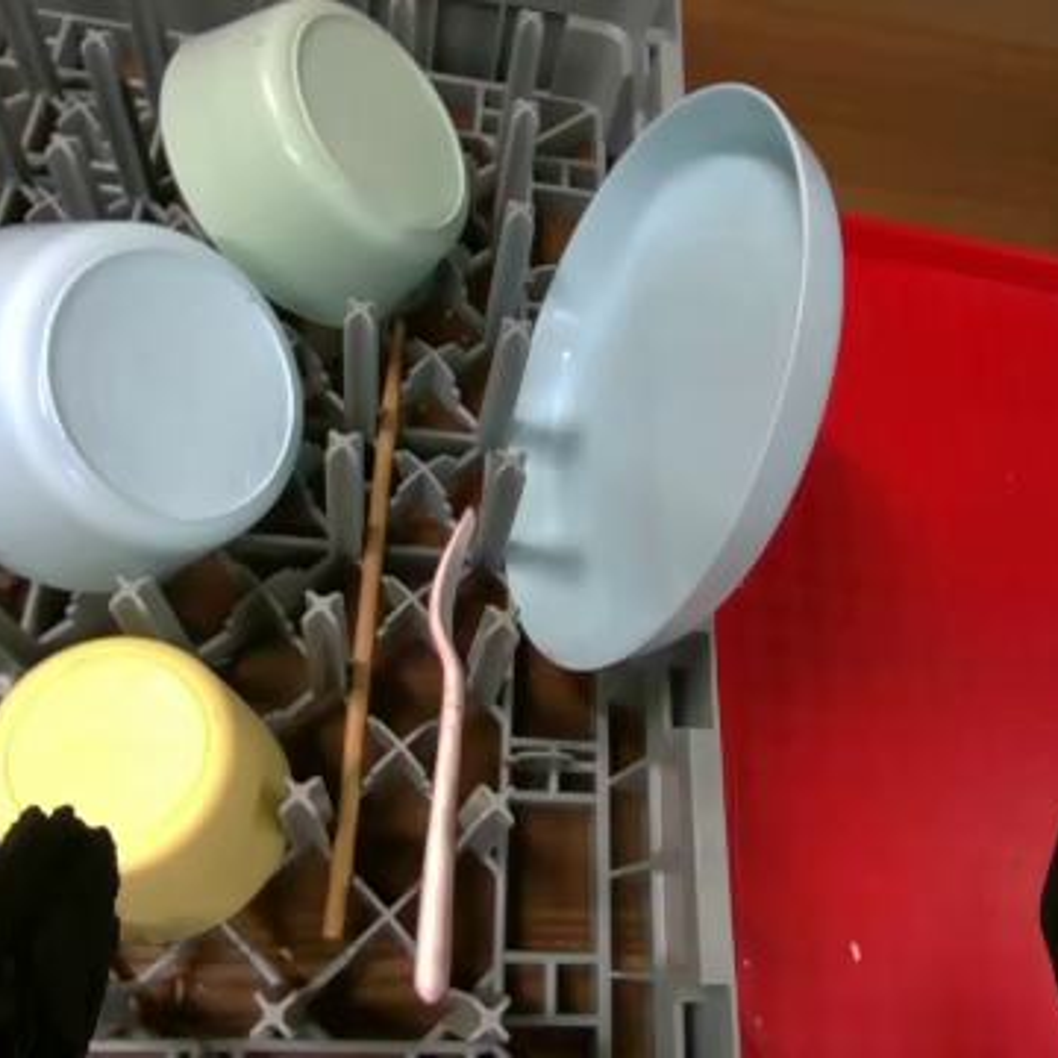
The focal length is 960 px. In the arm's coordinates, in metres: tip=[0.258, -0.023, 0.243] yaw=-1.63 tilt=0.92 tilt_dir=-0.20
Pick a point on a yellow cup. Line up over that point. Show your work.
Yellow cup: at (124, 739)
Where the gripper would land: (442, 948)
Gap right in the image ≈ -0.082 m
Gap up in the image ≈ 0.040 m
Image right, in the arm's axes = (cos(yaw), sin(yaw)) = (cos(-1.63), sin(-1.63)) = (-0.059, -0.998)
Image up, in the arm's axes = (-sin(yaw), cos(yaw)) = (0.998, -0.059)
Move = gap right × image right + gap up × image up = -0.082 × (-0.059, -0.998) + 0.040 × (0.998, -0.059) = (0.045, 0.079) m
Target = tip + move = (0.258, -0.023) + (0.045, 0.079) = (0.303, 0.056) m
Distance to move = √(0.045² + 0.079²) = 0.091 m
Lined up before moving (within 0.02 m)? 0.091 ≥ 0.02, so no
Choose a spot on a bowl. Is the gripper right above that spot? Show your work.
Bowl: at (92, 377)
Where the gripper would land: (442, 948)
Gap right in the image ≈ -0.109 m
Gap up in the image ≈ 0.138 m
Image right, in the arm's axes = (cos(yaw), sin(yaw)) = (cos(-1.63), sin(-1.63)) = (-0.059, -0.998)
Image up, in the arm's axes = (-sin(yaw), cos(yaw)) = (0.998, -0.059)
Move = gap right × image right + gap up × image up = -0.109 × (-0.059, -0.998) + 0.138 × (0.998, -0.059) = (0.144, 0.101) m
Target = tip + move = (0.258, -0.023) + (0.144, 0.101) = (0.402, 0.078) m
Distance to move = √(0.144² + 0.101²) = 0.176 m
Lined up (within 0.02 m)? 0.176 ≥ 0.02, so no
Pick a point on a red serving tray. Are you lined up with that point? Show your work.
Red serving tray: at (1021, 633)
Where the gripper would land: (442, 948)
Gap right in the image ≈ 0.245 m
Gap up in the image ≈ 0.131 m
Image right, in the arm's axes = (cos(yaw), sin(yaw)) = (cos(-1.63), sin(-1.63)) = (-0.059, -0.998)
Image up, in the arm's axes = (-sin(yaw), cos(yaw)) = (0.998, -0.059)
Move = gap right × image right + gap up × image up = 0.245 × (-0.059, -0.998) + 0.131 × (0.998, -0.059) = (0.116, -0.252) m
Target = tip + move = (0.258, -0.023) + (0.116, -0.252) = (0.374, -0.275) m
Distance to move = √(0.116² + (-0.252)²) = 0.277 m
Lined up (within 0.02 m)? 0.277 ≥ 0.02, so no
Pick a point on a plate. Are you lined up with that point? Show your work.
Plate: at (686, 333)
Where the gripper would land: (442, 948)
Gap right in the image ≈ 0.064 m
Gap up in the image ≈ 0.188 m
Image right, in the arm's axes = (cos(yaw), sin(yaw)) = (cos(-1.63), sin(-1.63)) = (-0.059, -0.998)
Image up, in the arm's axes = (-sin(yaw), cos(yaw)) = (0.998, -0.059)
Move = gap right × image right + gap up × image up = 0.064 × (-0.059, -0.998) + 0.188 × (0.998, -0.059) = (0.184, -0.075) m
Target = tip + move = (0.258, -0.023) + (0.184, -0.075) = (0.442, -0.098) m
Distance to move = √(0.184² + (-0.075)²) = 0.199 m
Lined up (within 0.02 m)? 0.199 ≥ 0.02, so no
